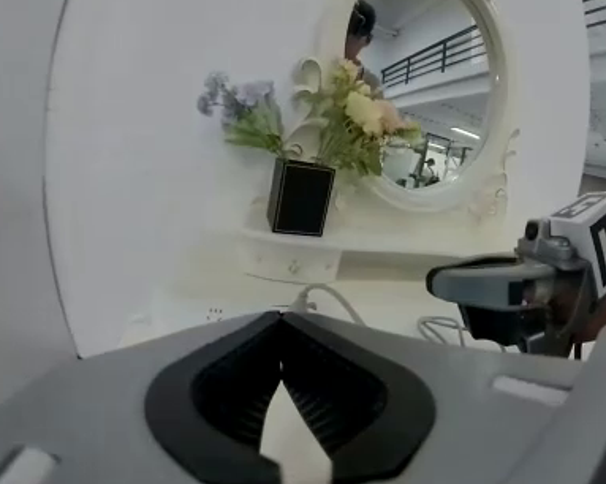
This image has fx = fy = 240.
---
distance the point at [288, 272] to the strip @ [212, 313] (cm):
16.0
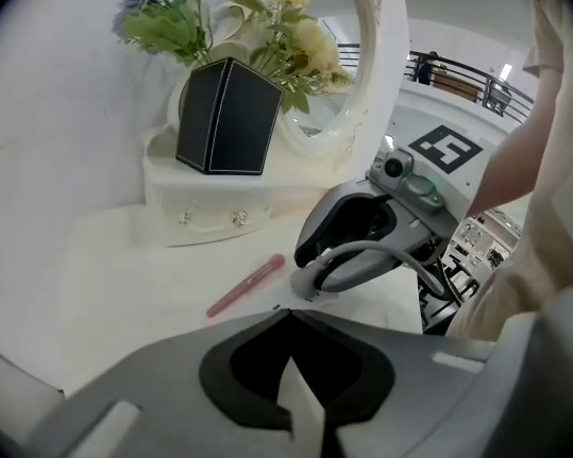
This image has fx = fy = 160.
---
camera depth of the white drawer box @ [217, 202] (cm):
18.2
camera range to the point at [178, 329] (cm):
10.0
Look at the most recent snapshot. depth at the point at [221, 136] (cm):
14.8
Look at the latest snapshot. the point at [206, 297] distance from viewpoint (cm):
14.1
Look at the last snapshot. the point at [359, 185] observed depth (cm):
15.3
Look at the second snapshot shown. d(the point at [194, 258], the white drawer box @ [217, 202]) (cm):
7.4
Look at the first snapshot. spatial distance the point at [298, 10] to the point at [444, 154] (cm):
49.4
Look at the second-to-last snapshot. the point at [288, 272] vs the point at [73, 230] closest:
point at [288, 272]
